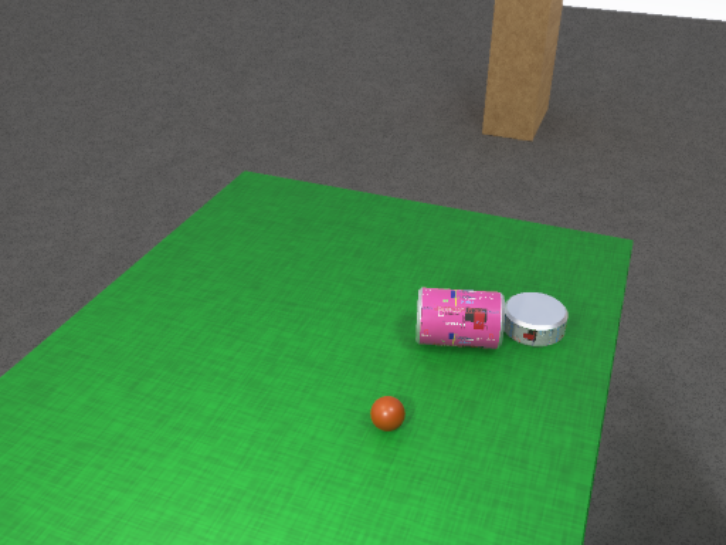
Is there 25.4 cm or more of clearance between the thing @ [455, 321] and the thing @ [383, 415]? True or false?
False

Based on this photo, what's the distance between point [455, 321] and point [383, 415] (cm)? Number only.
17.4

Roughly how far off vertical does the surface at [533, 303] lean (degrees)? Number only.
90

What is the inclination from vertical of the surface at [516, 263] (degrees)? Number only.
90

